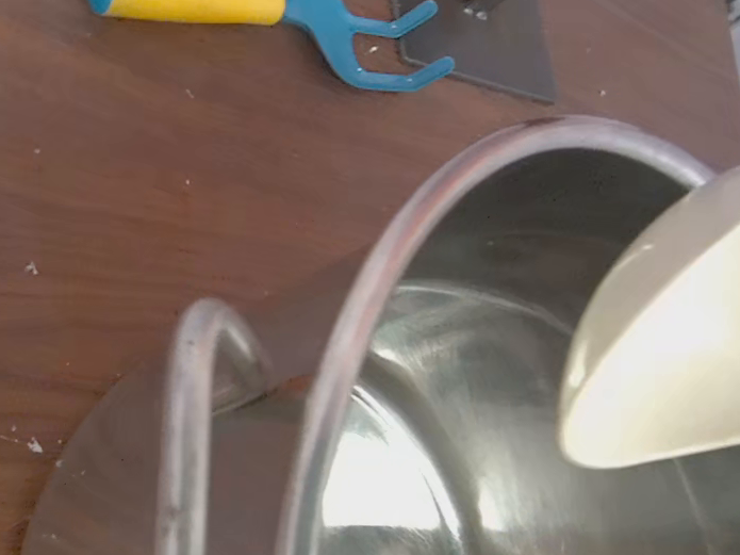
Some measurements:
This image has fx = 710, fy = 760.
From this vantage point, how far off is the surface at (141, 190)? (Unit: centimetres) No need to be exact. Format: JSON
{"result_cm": 33}

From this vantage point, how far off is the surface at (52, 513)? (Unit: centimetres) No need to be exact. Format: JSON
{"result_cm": 22}

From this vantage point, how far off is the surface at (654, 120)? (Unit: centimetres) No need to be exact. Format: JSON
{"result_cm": 70}

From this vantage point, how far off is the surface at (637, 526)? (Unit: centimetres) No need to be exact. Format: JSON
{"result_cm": 33}

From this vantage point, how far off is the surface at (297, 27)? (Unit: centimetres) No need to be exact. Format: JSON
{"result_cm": 42}

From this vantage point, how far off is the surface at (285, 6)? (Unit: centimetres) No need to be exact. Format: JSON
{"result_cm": 41}

